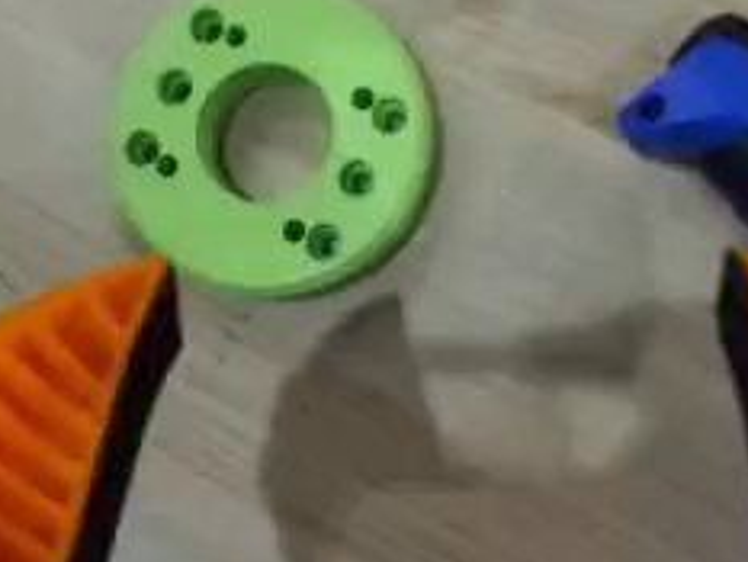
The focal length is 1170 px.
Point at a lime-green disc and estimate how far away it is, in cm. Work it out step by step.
Location: (264, 30)
Opposite edges: (113, 136), (434, 136)
Size in pixels = 434 - 113 = 321 px
Physical size ≈ 8.9 cm
Distance from the camera = focal length × physical size / size in pixels = 1170 × 8.9 / 321 = 32.4 cm
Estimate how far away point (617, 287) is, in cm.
32.2
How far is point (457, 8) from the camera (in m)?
0.336
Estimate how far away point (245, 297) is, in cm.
33.5
